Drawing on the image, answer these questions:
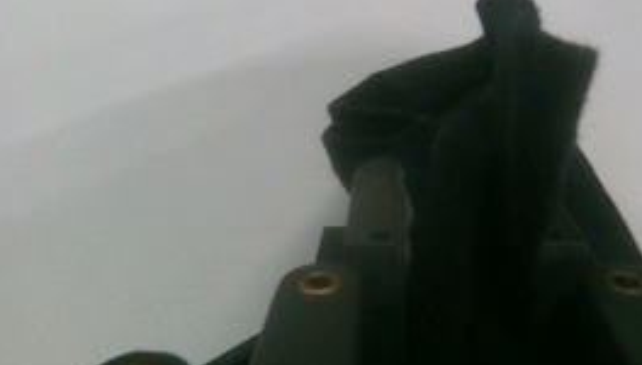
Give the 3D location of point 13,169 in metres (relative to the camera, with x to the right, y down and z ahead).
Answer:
(-0.107, -0.005, 0.202)

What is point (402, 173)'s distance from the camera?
0.109 meters

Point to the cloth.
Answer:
(509, 120)

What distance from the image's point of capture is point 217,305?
0.631 feet

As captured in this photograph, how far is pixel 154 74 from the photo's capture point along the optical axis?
0.235 meters

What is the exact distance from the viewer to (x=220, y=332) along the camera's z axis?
188 millimetres

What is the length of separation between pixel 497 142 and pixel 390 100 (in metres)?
0.052

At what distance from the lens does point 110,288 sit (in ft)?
0.618

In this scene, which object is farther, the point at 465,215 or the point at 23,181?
the point at 23,181

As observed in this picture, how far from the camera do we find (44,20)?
236 millimetres

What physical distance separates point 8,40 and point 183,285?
4.92 inches

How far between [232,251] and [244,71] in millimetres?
88

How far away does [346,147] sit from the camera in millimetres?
133

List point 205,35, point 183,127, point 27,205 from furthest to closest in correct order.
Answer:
point 205,35 → point 183,127 → point 27,205

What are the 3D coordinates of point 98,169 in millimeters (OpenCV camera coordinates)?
(-81, -5, 208)

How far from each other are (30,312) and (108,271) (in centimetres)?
2.4

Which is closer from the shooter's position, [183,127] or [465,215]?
[465,215]

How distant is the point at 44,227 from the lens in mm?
194
